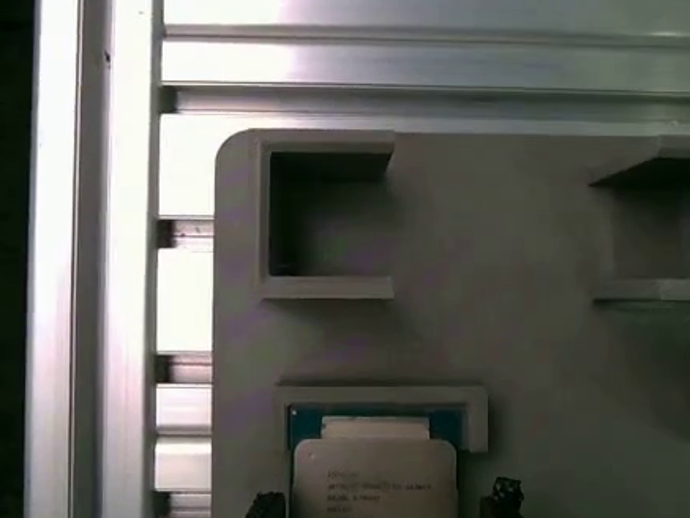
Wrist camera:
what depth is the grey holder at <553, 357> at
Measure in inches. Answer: Estimated at 7.1in.
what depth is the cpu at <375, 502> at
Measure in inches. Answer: Estimated at 6.3in.
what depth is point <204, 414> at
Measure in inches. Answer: Estimated at 7.2in.
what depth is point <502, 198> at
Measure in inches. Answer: Estimated at 7.1in.
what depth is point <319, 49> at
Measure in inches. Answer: Estimated at 7.5in.
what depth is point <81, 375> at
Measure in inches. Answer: Estimated at 7.2in.
